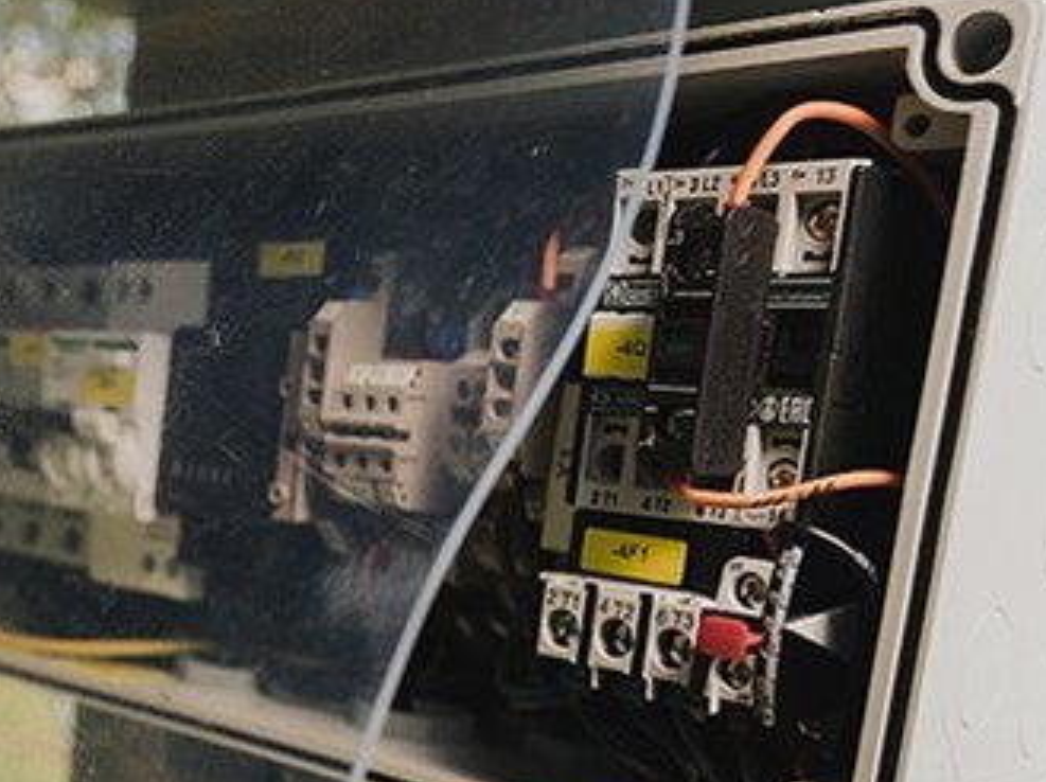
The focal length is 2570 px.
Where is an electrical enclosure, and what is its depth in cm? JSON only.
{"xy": [631, 475], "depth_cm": 67.4}
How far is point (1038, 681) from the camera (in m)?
0.638
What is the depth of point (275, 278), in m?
0.706
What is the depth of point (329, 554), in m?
0.688
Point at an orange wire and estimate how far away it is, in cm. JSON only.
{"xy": [834, 119], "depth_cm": 63.6}
